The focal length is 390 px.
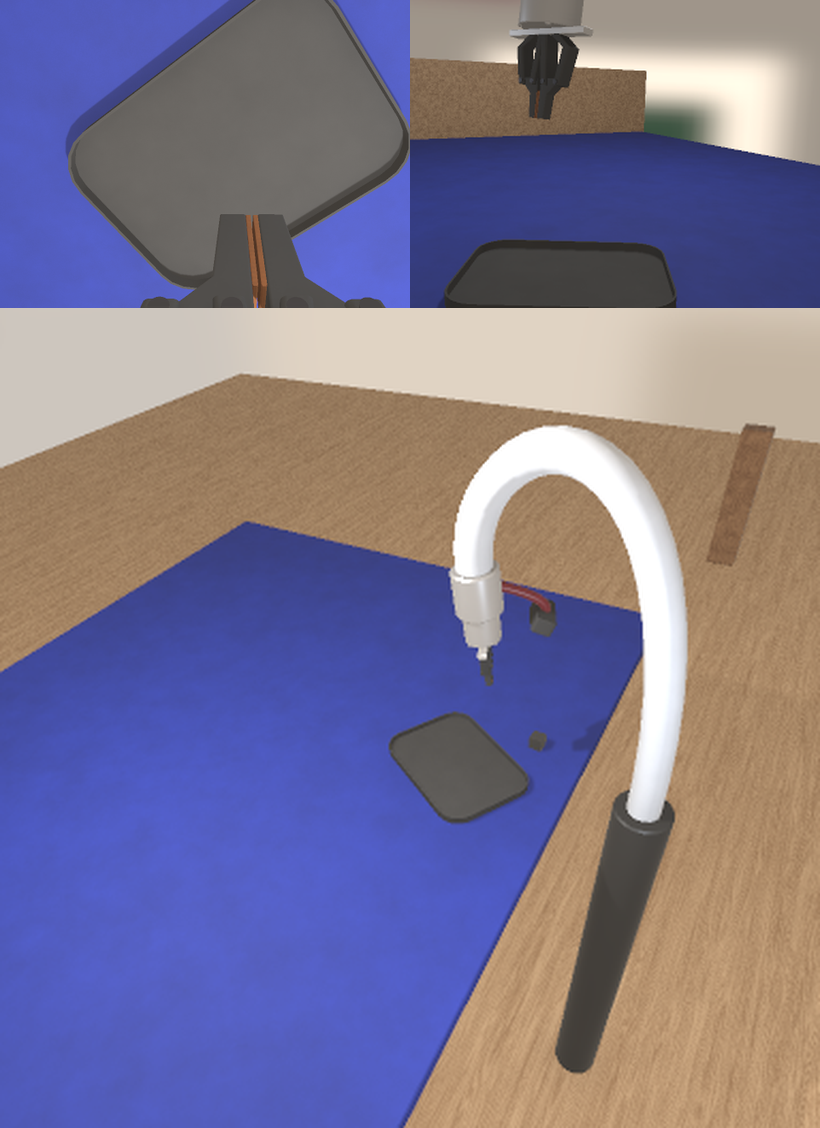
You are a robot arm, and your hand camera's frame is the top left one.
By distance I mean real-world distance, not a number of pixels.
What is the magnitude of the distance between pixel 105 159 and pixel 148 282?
119 millimetres

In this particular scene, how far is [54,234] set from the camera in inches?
12.90

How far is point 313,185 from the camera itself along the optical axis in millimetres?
301

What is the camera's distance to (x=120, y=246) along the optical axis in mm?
330

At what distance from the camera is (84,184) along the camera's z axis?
0.305 meters

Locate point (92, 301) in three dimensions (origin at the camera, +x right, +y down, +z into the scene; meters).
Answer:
(-0.098, 0.129, 0.353)

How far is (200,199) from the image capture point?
30.8 centimetres

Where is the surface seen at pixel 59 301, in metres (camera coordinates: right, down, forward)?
(-0.126, 0.128, 0.354)

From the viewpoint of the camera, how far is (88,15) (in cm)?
26.0

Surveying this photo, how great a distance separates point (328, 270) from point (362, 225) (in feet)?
0.165

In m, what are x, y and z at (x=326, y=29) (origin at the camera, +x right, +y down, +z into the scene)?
(0.081, -0.083, 0.256)

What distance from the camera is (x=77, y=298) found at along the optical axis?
1.156ft

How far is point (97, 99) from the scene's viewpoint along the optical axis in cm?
28.2

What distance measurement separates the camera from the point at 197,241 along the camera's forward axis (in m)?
0.323
